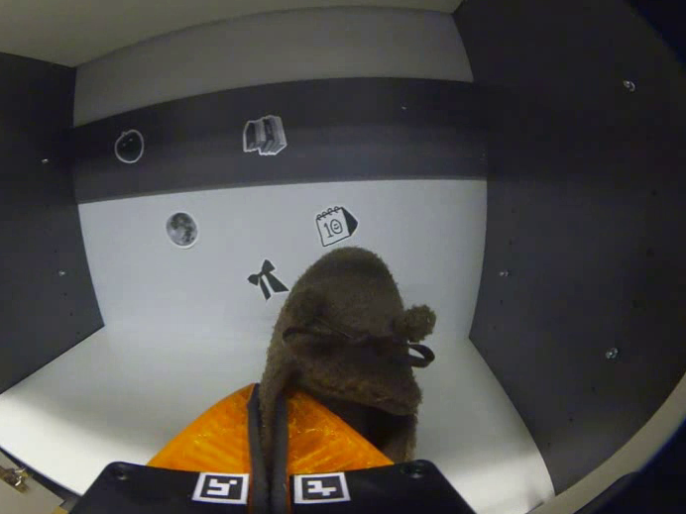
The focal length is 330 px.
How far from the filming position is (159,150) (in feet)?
0.96

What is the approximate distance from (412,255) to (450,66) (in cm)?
24.2

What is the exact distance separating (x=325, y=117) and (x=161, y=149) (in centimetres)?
18.9

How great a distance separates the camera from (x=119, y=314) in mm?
345

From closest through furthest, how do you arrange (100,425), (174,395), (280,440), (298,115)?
(280,440) < (100,425) < (174,395) < (298,115)

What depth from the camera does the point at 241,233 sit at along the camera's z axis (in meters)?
0.32

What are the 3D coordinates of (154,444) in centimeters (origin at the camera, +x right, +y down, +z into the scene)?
(-13.2, 16.8, 17.0)

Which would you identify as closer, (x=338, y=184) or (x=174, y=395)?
(x=174, y=395)

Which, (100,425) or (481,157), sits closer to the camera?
(100,425)

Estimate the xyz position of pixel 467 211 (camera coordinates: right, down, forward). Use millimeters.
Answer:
(136, -53, 321)

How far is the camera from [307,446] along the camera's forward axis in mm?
87

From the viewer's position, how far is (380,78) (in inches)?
11.11

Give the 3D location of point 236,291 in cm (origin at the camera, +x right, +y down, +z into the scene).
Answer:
(-11.8, 4.5, 33.8)

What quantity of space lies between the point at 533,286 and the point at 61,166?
53.2 centimetres

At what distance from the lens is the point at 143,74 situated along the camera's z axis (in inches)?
10.44

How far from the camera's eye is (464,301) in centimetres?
34.9

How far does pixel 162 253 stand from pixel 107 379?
18.0 cm

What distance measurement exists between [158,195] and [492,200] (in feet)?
1.20

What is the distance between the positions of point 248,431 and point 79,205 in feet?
1.32

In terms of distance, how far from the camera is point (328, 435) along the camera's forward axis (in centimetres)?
9.5

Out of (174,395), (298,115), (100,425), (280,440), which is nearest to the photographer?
(280,440)

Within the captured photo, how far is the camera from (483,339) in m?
0.32

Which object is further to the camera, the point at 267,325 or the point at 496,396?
the point at 267,325
